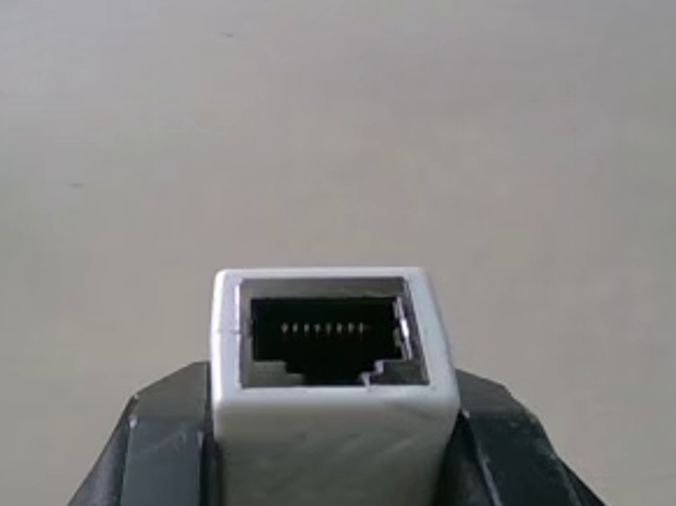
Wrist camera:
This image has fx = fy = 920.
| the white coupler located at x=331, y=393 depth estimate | 7.6 cm. |
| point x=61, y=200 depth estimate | 16.7 cm. |
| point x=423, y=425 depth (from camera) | 7.6 cm. |
